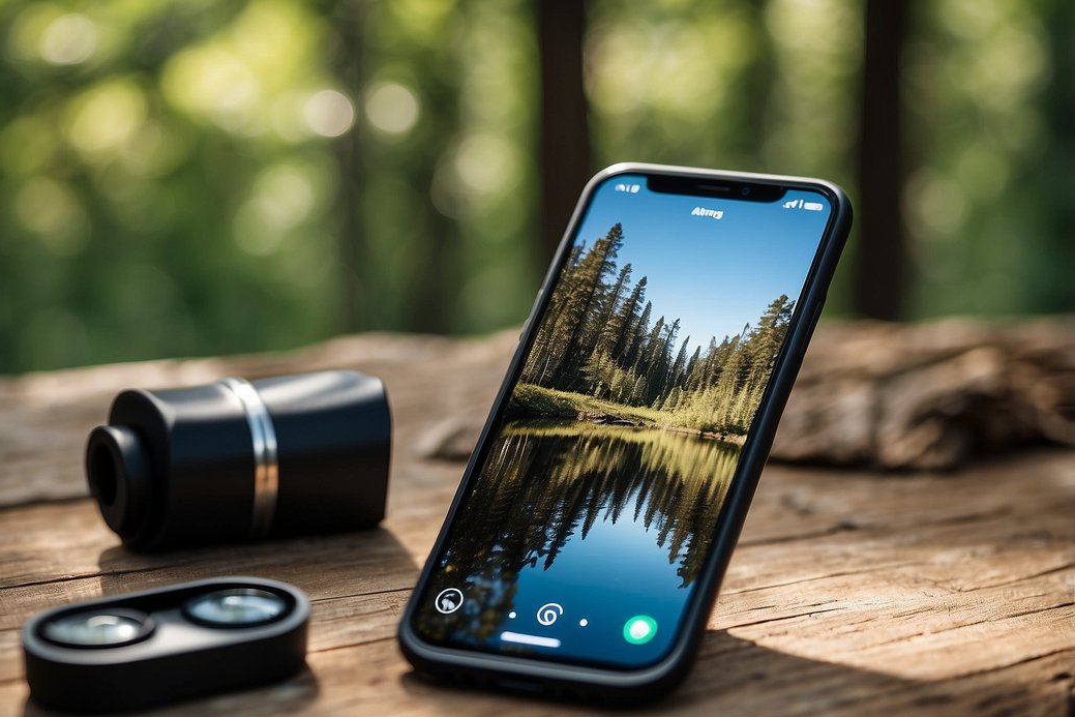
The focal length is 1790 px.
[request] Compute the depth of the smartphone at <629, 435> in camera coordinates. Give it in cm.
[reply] Roughly 47.9 cm.
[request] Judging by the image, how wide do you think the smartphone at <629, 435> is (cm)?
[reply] Roughly 7.2 cm.
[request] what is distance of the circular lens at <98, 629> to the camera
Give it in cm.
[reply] Roughly 41.8 cm.
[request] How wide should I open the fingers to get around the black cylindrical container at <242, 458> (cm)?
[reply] Roughly 4.7 cm.
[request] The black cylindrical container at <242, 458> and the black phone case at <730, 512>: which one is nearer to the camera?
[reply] The black phone case.
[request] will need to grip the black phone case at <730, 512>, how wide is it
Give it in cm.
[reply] Roughly 6.6 cm.
